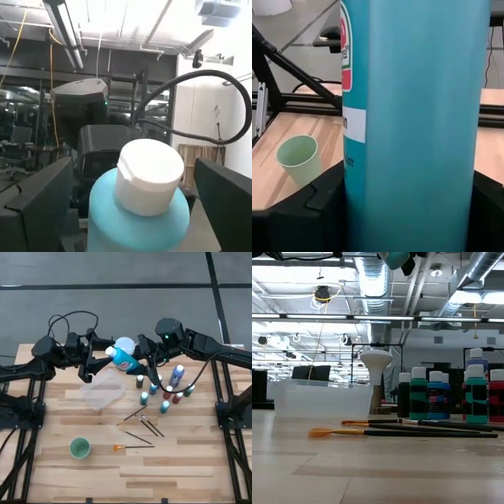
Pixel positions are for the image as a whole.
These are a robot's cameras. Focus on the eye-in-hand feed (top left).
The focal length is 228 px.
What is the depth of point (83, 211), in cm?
20.7
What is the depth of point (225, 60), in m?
4.583
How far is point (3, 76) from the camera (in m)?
4.652
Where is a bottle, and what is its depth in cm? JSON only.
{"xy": [138, 189], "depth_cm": 8.9}
